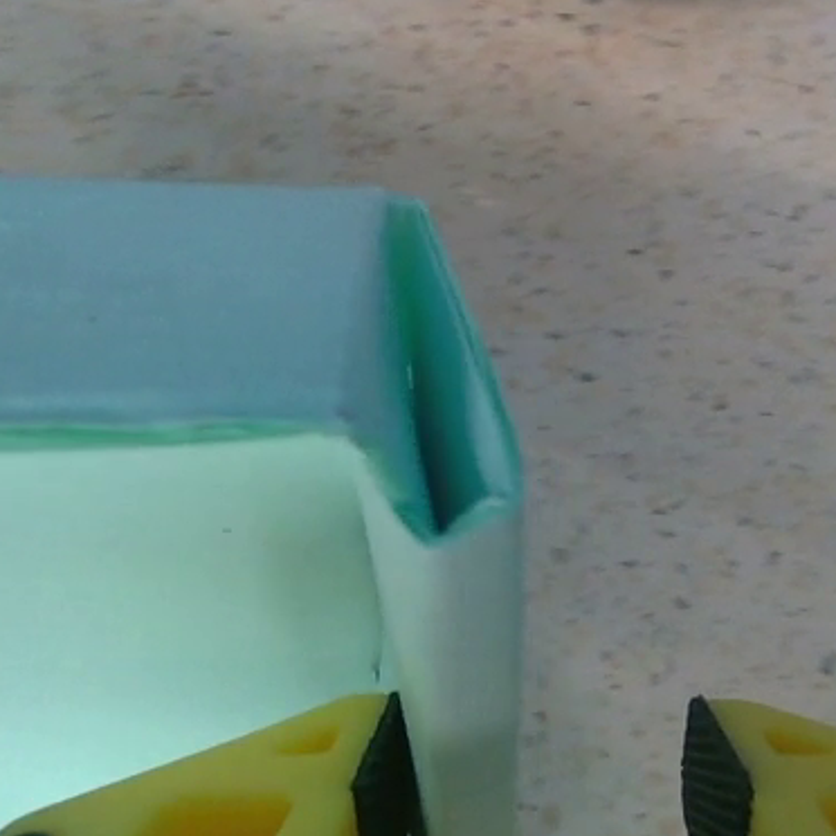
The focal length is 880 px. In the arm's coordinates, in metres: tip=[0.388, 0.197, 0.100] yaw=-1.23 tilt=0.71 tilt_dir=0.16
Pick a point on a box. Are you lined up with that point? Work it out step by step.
Box: pixel (255, 551)
Spot straight below the gripper: (484, 689)
Error right in the image ≈ -0.038 m
Error up in the image ≈ 0.022 m
Image right, in the arm's axes = (cos(yaw), sin(yaw)) = (cos(-1.23), sin(-1.23)) = (0.334, -0.942)
Image up, in the arm's axes = (-sin(yaw), cos(yaw)) = (0.942, 0.334)
Move = error right · image right + error up · image up = -0.038 · (0.334, -0.942) + 0.022 · (0.942, 0.334) = (0.008, 0.043) m
Target = tip + move = (0.388, 0.197) + (0.008, 0.043) = (0.396, 0.240) m
Length of the move = √(0.008² + 0.043²) = 0.044 m
Lined up (within 0.02 m)? 0.044 ≥ 0.02, so no
